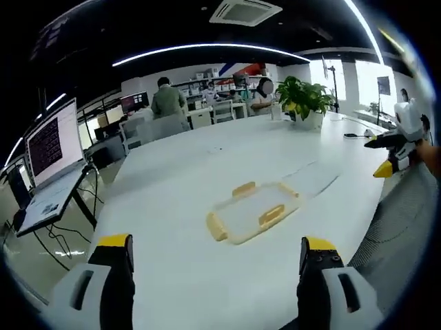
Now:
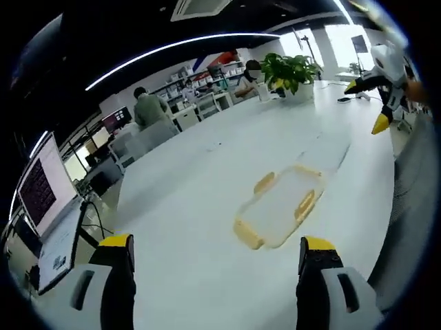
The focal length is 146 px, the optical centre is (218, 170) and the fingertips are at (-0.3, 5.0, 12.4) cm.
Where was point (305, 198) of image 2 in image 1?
[273, 209]
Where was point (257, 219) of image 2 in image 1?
[228, 217]
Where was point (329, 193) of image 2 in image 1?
[300, 212]
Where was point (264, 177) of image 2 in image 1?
[244, 184]
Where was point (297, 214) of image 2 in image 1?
[262, 221]
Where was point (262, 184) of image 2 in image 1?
[241, 190]
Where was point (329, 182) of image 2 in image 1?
[304, 204]
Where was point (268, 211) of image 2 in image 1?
[240, 213]
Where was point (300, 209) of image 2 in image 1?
[266, 217]
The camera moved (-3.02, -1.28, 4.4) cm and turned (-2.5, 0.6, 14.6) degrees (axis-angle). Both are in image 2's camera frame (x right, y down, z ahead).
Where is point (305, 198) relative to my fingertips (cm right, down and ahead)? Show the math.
In image 1: (273, 209)
Lens distortion: too large to triangulate
Depth by eye: about 19.9 cm
Right of the camera: about 13.9 cm
Down from the camera: about 4.4 cm
Offset = (right, down, depth) - fingertips = (13.9, 4.4, 19.9) - (-0.3, 5.0, 12.4) = (14.2, -0.6, 7.5) cm
Between the fingers? no
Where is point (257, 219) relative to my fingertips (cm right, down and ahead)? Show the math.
In image 1: (228, 217)
Lens distortion: too large to triangulate
Depth by eye: about 24.7 cm
Right of the camera: about 7.1 cm
Down from the camera: about 8.8 cm
Offset = (right, down, depth) - fingertips = (7.1, 8.8, 24.7) - (-0.3, 5.0, 12.4) = (7.4, 3.8, 12.3) cm
Between the fingers? no
